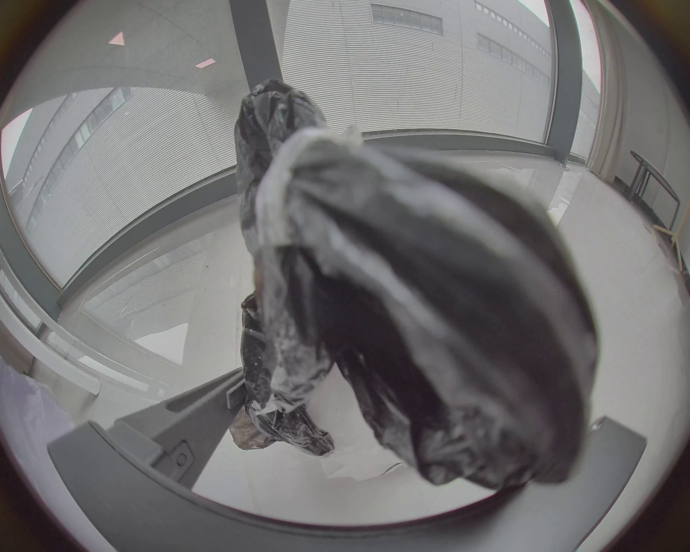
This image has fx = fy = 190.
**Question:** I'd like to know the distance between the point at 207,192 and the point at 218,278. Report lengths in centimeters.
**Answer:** 34.8 cm

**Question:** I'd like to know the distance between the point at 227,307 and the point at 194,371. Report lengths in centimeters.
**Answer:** 8.2 cm

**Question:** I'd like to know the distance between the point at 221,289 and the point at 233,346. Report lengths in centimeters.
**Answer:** 8.9 cm

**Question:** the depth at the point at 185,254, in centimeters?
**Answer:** 29.2 cm

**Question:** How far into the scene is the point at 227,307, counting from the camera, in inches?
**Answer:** 7.9 in

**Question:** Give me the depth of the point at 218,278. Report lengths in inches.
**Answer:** 9.2 in

